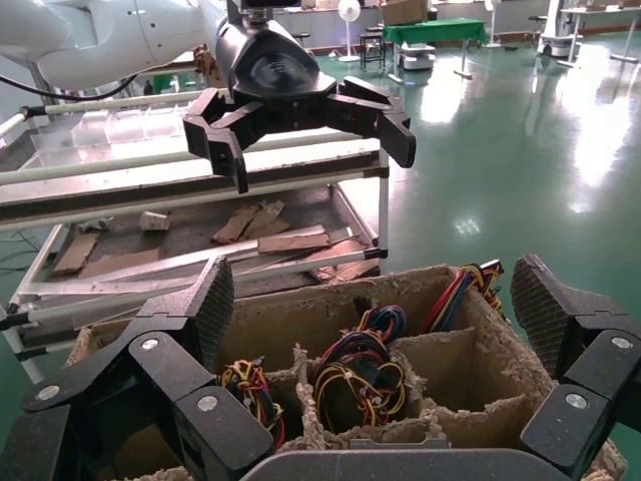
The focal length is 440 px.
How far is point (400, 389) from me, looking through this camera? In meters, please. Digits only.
0.39
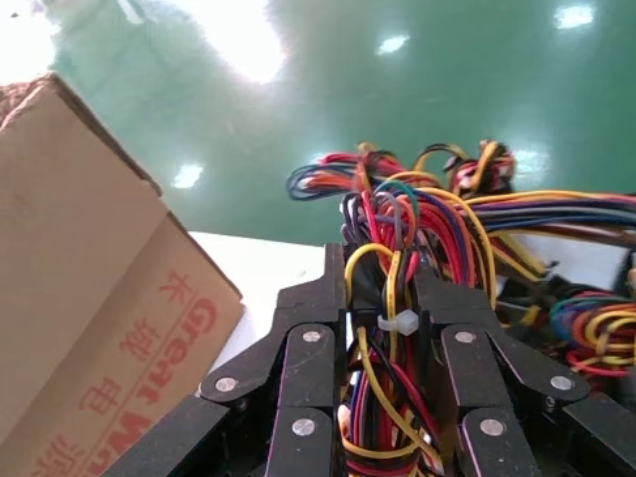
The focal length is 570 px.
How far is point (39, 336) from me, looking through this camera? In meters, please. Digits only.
0.39
